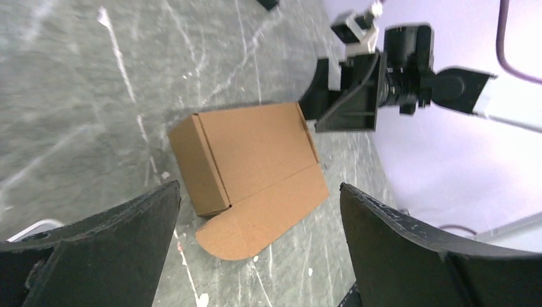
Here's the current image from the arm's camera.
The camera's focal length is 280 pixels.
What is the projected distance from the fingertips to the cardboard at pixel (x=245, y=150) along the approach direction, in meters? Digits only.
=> 0.103
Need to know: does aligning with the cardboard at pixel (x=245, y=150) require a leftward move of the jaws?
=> yes
